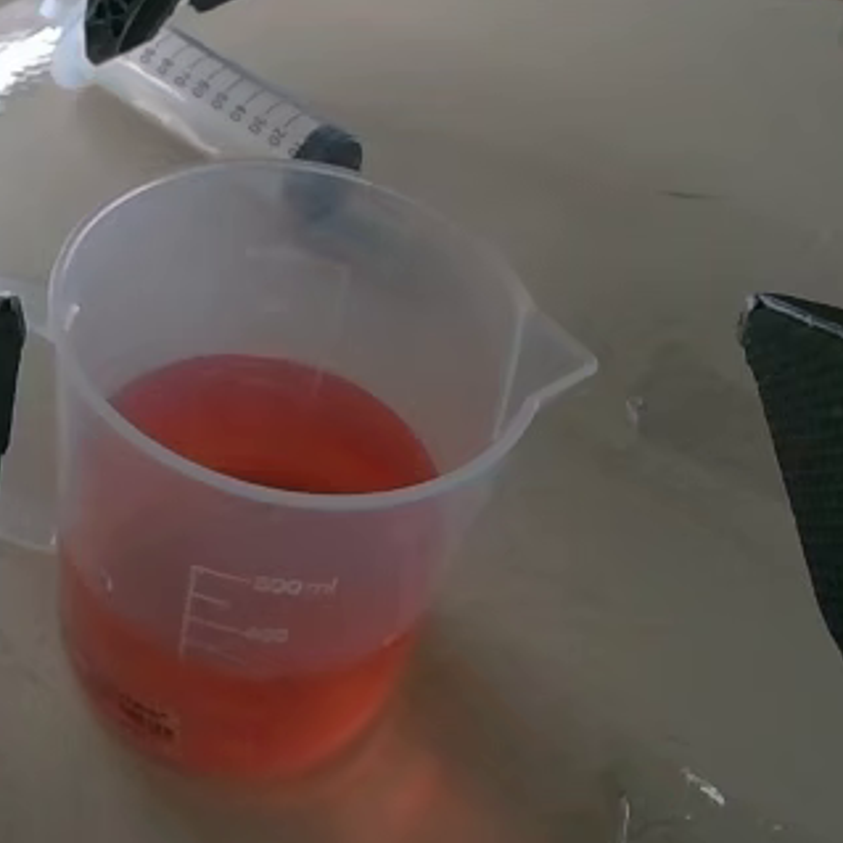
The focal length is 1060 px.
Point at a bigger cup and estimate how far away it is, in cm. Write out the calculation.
Pixel: (307, 368)
Edges: (87, 696), (398, 196)
Size in the image = √((398 − 87)² + (696 − 196)²) = 589 px
Real size ≈ 12.6 cm
Depth = focal length × real size ÷ size in the image = 1060 × 12.6 ÷ 589 = 22.7 cm
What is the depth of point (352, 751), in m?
0.23
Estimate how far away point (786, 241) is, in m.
0.41
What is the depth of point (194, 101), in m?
0.39
